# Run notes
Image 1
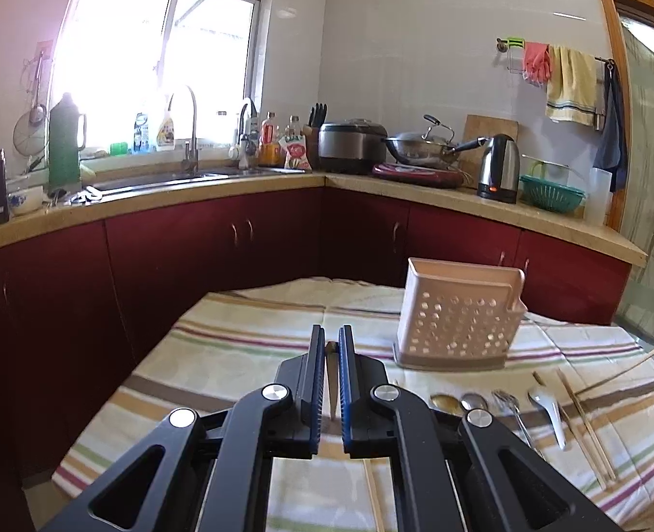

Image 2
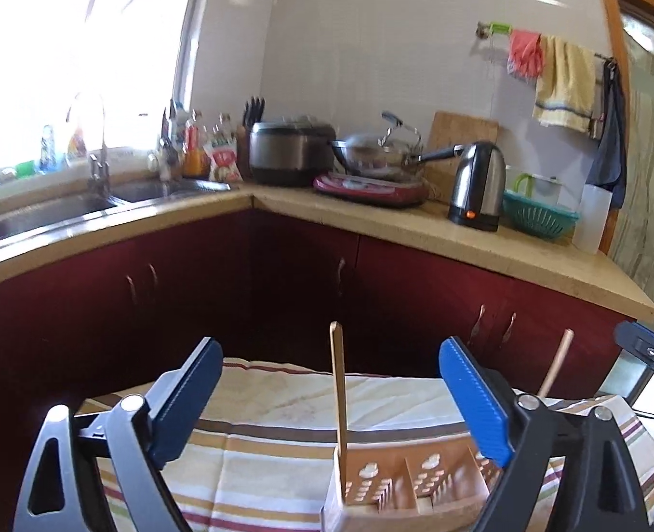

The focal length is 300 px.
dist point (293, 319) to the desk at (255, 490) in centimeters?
roughly 64.7 cm
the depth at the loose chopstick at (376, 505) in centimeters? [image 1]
roughly 20.5 cm
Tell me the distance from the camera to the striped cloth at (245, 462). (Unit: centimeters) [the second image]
roughly 29.3 cm
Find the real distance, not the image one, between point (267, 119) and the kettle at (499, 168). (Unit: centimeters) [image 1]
roughly 104.2 cm
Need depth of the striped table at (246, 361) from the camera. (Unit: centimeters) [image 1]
roughly 39.5 cm
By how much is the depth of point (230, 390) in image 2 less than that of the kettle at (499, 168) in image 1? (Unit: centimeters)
39.2 cm
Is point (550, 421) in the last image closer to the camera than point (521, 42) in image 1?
yep
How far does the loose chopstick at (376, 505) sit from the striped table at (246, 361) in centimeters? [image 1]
roughly 26.2 cm
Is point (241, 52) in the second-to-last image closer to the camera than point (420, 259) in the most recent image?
nope
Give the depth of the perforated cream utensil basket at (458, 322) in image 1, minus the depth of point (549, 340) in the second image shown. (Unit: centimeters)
-16.2 cm
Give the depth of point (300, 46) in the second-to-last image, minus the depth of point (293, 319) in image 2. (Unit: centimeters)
53.6 cm
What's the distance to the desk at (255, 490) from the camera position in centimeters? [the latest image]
roughly 25.9 cm
